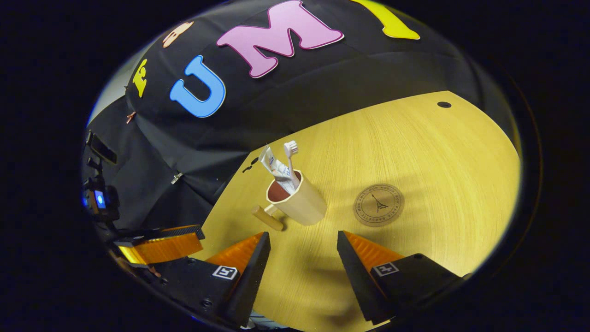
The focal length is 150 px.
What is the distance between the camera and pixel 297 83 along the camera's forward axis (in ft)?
1.500

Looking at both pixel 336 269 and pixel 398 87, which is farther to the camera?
pixel 398 87

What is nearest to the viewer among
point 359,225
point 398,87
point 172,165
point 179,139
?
point 359,225

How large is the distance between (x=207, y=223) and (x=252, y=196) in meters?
0.328

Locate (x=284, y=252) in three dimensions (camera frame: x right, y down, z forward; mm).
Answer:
(-23, 187, 256)

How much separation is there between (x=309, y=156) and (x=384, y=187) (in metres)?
0.272

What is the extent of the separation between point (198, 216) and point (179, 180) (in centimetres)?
34.9

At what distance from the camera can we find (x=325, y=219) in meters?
0.267

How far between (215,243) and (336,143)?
57.7 cm

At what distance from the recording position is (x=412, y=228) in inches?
6.03

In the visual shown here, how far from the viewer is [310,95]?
49.9 cm

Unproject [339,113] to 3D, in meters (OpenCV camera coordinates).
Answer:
(0.178, -0.266, 0.553)

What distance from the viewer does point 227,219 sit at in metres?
0.499

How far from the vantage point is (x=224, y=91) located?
1.604 ft

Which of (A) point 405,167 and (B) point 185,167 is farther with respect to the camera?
(B) point 185,167

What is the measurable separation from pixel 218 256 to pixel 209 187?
1109 mm

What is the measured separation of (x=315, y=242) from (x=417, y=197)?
0.202 m

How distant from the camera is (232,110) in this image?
0.574 meters

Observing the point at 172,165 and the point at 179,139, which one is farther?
the point at 172,165

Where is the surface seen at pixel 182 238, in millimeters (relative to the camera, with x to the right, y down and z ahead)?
(-210, 143, 184)

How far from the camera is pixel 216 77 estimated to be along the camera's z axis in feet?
1.391

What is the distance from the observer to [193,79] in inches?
16.33

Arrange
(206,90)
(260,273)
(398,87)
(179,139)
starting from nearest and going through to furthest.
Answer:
(260,273) < (398,87) < (206,90) < (179,139)
